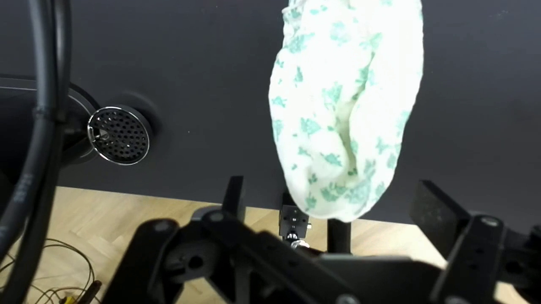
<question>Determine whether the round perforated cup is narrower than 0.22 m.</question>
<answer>Yes</answer>
